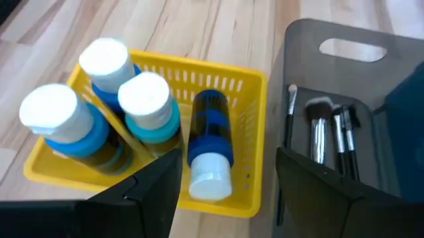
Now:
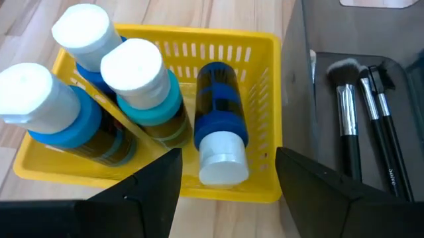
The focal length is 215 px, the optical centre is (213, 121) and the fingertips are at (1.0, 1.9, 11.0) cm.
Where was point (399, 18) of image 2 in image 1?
[368, 69]
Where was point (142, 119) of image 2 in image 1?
[145, 138]
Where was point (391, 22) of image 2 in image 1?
[362, 71]
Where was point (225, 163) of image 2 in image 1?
[212, 181]
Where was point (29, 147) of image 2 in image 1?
[39, 152]
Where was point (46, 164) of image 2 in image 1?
[51, 169]
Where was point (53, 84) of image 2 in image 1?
[77, 104]
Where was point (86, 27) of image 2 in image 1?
[109, 58]
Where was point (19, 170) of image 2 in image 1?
[29, 172]
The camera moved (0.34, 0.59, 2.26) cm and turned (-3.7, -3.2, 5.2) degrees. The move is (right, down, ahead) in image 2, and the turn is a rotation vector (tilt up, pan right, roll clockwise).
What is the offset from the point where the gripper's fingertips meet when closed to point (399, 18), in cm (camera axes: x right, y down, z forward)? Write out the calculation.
Match in image 1: (368, 69)
Lens distortion: small
Corrected for the turn = (368, 69) rotated by (3.7, 3.2, -5.2) degrees = (384, 36)
Disparity in y = 36 - 18 = 18 px
Pixels from centre = 36 - 121 = -85 px
Depth = (focal length · move down - pixels from centre · move ahead) / disparity = (215 · 0.59 - (-85) · 2.26) / 18 = (126.85 - (-192.1)) / 18 = 318.95 / 18 = 17.7 cm
Right of the camera ≈ 15.5 cm
Down from the camera ≈ -8.5 cm
From the fingertips = (right, down, depth) - fingertips = (15.5, -8.5, 17.7) - (1.0, 1.9, 11.0) = (14.5, -10.4, 6.7) cm
Between the fingers? no
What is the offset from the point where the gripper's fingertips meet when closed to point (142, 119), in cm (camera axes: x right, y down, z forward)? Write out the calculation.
Match in image 1: (145, 138)
Lens distortion: small
Corrected for the turn = (145, 138) rotated by (3.7, 3.2, -5.2) degrees = (159, 129)
Disparity in x = 159 - 142 = 17 px
Pixels from centre = 159 - 213 = -54 px
Depth = (focal length · move right - pixels from centre · move ahead) / disparity = (215 · 0.34 - (-54) · 2.26) / 17 = (73.1 - (-122.04)) / 17 = 195.14 / 17 = 11.5 cm
Right of the camera = (x - centre x) · depth / focal length = (142 - 213) · 11.5 / 215 = -3.8 cm
Down from the camera = (y - centre y) · depth / focal length = (119 - 121) · 11.5 / 215 = -0.1 cm
From the fingertips = (right, down, depth) - fingertips = (-3.8, -0.1, 11.5) - (1.0, 1.9, 11.0) = (-4.8, -2.0, 0.5) cm
Between the fingers? maybe
